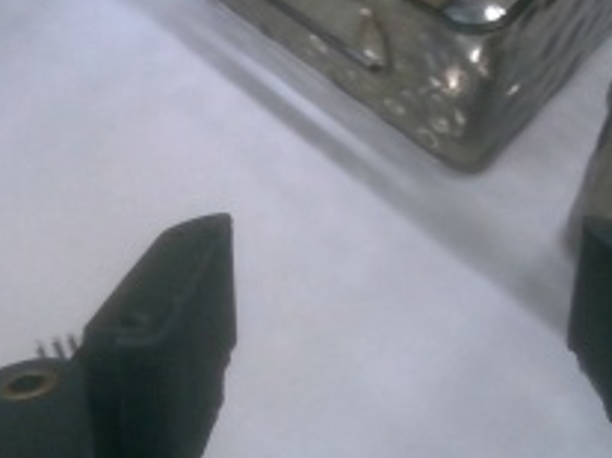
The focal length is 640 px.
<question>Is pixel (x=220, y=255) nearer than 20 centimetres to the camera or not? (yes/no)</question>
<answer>Yes</answer>
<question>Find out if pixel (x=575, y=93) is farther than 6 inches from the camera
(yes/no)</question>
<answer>Yes</answer>
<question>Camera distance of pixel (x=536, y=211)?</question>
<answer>Its depth is about 21.1 centimetres.</answer>
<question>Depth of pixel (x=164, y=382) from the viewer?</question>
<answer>That's 7.0 centimetres.</answer>
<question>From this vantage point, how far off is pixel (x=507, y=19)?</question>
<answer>Around 15.2 centimetres.</answer>
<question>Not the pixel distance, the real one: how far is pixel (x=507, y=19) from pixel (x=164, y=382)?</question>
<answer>I'd say 12.4 centimetres.</answer>
